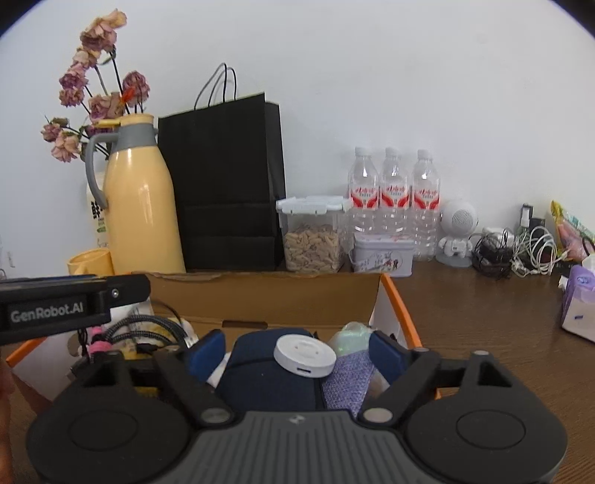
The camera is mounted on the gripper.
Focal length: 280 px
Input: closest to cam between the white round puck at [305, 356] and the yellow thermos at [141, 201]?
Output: the white round puck
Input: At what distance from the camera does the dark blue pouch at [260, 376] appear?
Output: about 16.2 centimeters
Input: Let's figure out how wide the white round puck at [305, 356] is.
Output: about 4.0 centimeters
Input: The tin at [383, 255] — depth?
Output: about 45.8 centimeters
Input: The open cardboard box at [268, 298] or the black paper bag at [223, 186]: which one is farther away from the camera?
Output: the black paper bag
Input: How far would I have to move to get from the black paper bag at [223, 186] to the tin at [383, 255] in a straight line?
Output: about 31.6 centimeters
